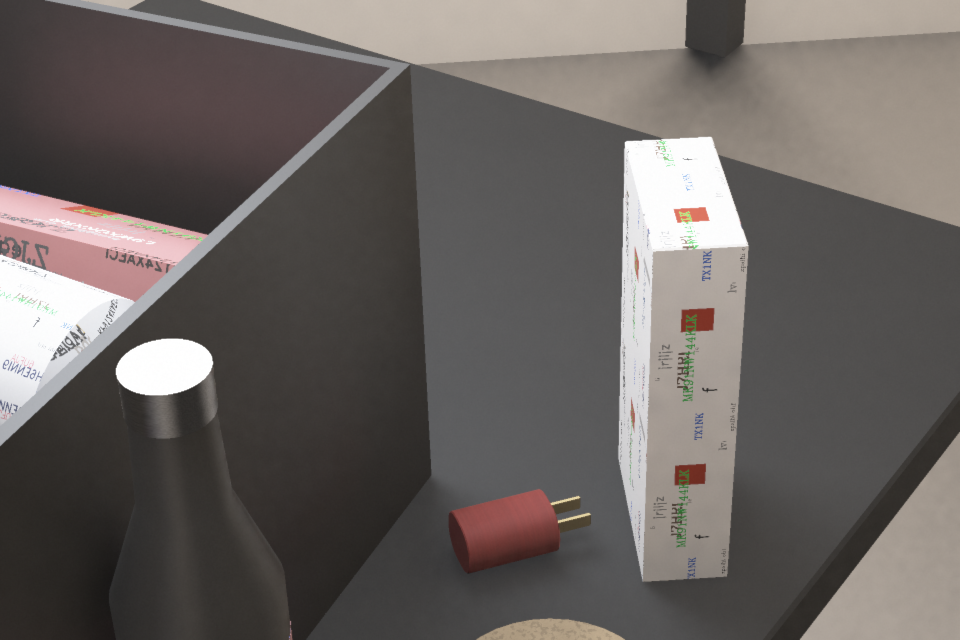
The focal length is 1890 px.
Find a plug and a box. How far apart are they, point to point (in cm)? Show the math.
Plug: at (510, 529), depth ≈ 84.1 cm
Box: at (680, 355), depth ≈ 77.3 cm
Difference across the image ≈ 10.5 cm
Depth difference = 84.1 − 77.3 = 6.8 cm
Total distance = √(difference across the image² + depth difference²) = √(10.5² + 6.8²) = 12.5 cm
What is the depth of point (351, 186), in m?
0.760
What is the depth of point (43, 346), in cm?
65.6
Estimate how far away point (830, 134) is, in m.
3.064
